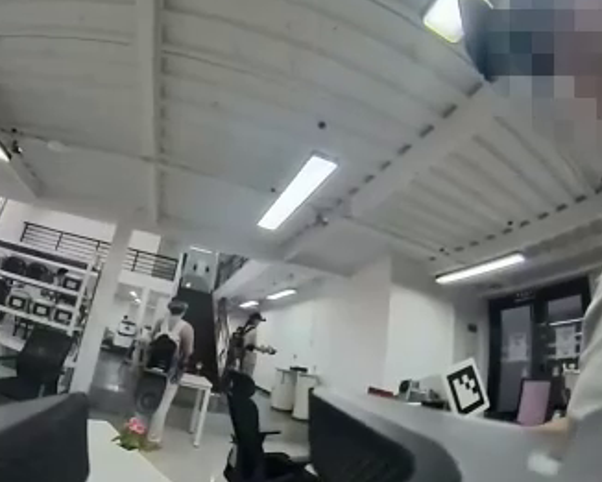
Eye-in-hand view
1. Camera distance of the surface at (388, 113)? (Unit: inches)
Roughly 79.7 inches from the viewpoint.
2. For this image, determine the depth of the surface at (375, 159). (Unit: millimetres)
Approximately 2495 millimetres.
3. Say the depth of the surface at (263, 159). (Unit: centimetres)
255.2 centimetres, roughly.
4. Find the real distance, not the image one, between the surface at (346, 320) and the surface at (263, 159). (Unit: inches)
It's about 119.9 inches.
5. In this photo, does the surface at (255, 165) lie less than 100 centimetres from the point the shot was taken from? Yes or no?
no
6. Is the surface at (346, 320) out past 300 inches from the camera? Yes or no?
no
